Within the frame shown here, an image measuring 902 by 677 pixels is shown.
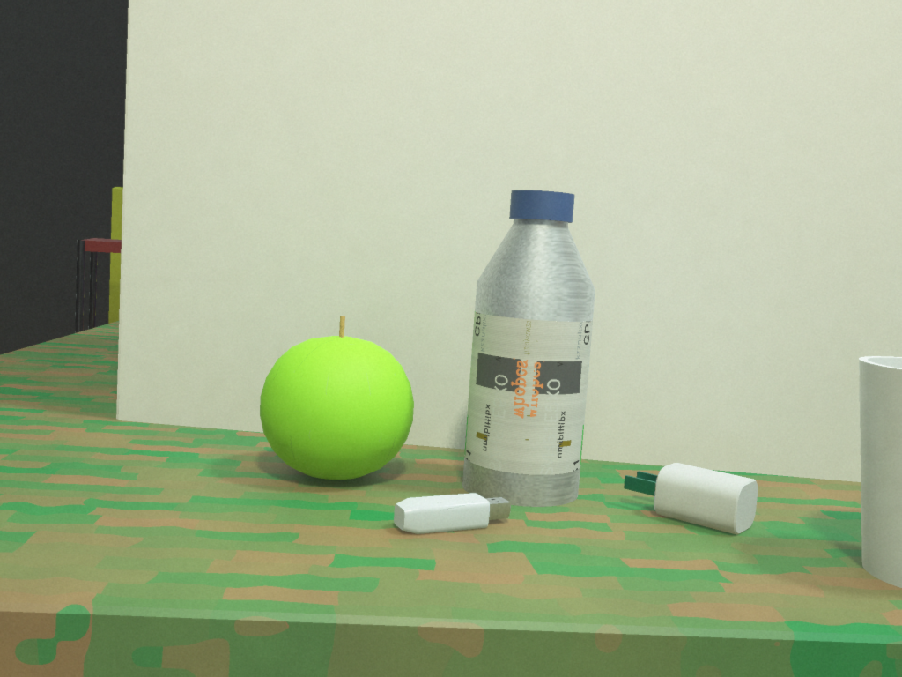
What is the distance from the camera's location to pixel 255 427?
52.1 centimetres

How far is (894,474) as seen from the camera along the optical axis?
1.082ft

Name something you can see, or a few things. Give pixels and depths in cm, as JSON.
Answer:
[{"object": "plug", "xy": [699, 496], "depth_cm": 38.8}]

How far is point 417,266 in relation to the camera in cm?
50.4

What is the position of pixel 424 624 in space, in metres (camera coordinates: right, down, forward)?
(-0.008, 0.089, 0.276)

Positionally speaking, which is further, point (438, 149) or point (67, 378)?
point (67, 378)

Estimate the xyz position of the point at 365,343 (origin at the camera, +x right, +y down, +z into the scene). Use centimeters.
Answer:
(-4.1, 0.2, 42.5)

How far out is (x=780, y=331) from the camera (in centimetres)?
49.3

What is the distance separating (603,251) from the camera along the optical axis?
49.6 cm

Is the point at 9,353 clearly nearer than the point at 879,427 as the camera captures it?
No

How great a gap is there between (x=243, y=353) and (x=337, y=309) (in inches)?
2.43

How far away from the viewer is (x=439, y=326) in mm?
507

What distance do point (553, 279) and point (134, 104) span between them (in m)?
0.274

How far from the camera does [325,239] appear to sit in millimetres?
507

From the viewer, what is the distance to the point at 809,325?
19.35 inches

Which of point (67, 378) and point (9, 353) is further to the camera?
point (9, 353)

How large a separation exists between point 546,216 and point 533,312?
0.045 m

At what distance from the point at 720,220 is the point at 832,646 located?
26.3 cm
